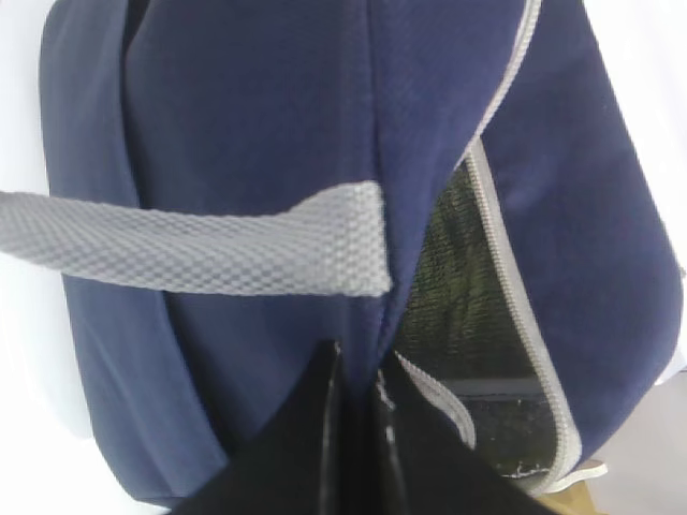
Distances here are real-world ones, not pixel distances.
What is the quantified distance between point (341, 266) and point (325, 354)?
0.021 m

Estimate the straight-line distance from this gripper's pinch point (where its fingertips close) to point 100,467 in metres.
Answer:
0.193

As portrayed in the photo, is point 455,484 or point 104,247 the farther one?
point 104,247

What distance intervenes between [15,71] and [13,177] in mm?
55

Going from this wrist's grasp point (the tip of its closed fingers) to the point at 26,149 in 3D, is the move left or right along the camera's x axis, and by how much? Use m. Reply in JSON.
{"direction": "left", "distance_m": 0.158}

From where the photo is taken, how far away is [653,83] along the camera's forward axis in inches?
25.34

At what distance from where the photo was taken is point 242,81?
0.124 meters

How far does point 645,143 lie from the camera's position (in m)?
0.604

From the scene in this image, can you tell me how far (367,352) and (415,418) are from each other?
0.058 ft

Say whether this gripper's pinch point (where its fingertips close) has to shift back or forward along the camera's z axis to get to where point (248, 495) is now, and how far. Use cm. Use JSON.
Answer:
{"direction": "back", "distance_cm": 5.7}

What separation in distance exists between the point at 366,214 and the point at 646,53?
0.701 meters

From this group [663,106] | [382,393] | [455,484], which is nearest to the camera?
[455,484]

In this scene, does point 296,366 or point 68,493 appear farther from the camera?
point 68,493

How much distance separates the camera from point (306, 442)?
77 millimetres

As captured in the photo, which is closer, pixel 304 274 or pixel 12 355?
pixel 304 274

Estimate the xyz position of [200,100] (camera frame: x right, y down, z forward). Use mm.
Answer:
(-35, -34, 131)

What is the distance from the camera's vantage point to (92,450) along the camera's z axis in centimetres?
25.3

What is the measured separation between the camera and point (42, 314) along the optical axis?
25.3 centimetres

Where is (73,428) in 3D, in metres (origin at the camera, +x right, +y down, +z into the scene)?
(-0.127, 0.089, 0.251)

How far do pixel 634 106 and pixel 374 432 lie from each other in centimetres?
63.9

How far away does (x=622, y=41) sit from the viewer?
2.056 feet

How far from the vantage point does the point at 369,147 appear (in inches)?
3.98

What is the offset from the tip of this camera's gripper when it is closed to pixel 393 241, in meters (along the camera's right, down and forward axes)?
(0.007, -0.031, -0.021)

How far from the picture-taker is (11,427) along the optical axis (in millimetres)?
238

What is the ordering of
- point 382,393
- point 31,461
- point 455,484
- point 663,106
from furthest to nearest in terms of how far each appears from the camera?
point 663,106
point 31,461
point 382,393
point 455,484

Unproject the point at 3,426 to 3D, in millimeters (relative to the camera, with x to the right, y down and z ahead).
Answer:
(-151, 83, 237)
